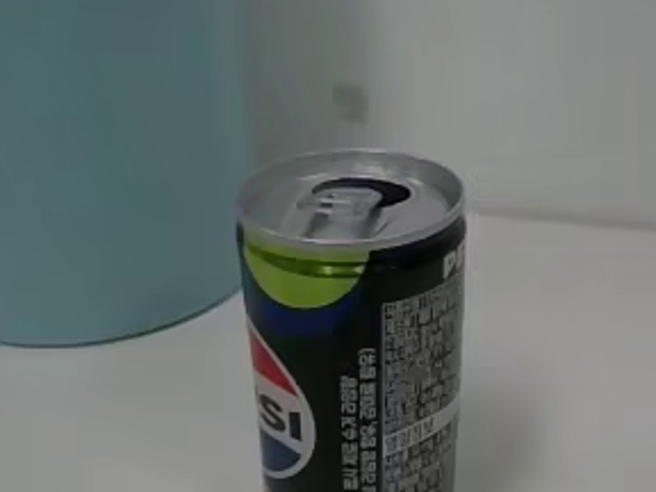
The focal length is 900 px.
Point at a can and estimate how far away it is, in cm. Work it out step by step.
Position in the image: (351, 372)
Edges: (253, 370), (461, 370)
Apparent size = 461 - 253 = 208 px
Physical size ~ 5.0 cm
Depth = focal length * physical size / apparent size = 900 * 5.0 / 208 = 21.6 cm
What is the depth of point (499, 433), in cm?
29.0
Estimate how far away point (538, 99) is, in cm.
39.6
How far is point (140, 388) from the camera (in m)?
0.324
